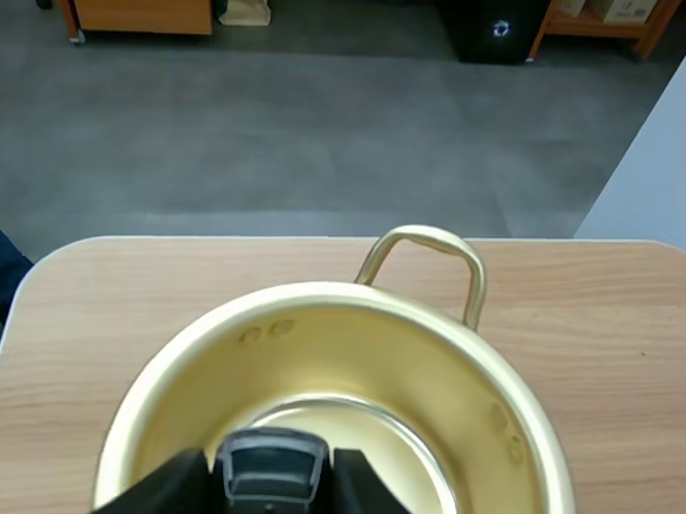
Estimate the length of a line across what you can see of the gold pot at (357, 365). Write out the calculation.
Actual size ~ 14.5 cm
Edges: (166, 346), (550, 424)
Apparent size = sqrt((550 - 166)**2 + (424 - 346)**2) = 392 px
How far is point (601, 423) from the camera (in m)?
0.277
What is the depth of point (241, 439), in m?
0.112
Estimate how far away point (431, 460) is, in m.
0.239
